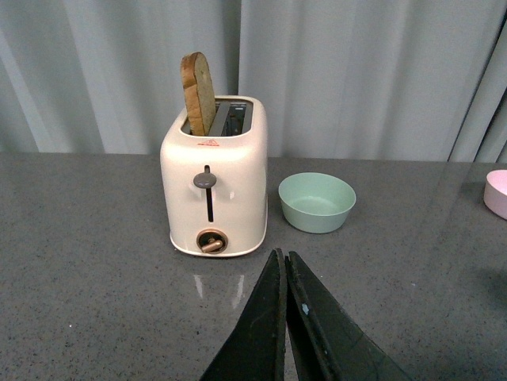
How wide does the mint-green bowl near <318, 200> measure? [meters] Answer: Best guess: 0.113 meters.
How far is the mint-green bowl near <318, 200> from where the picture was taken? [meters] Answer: I'd say 0.549 meters.
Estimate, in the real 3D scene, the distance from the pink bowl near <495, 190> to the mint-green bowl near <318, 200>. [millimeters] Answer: I get 298 millimeters.
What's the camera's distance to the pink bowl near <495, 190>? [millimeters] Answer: 528 millimeters.
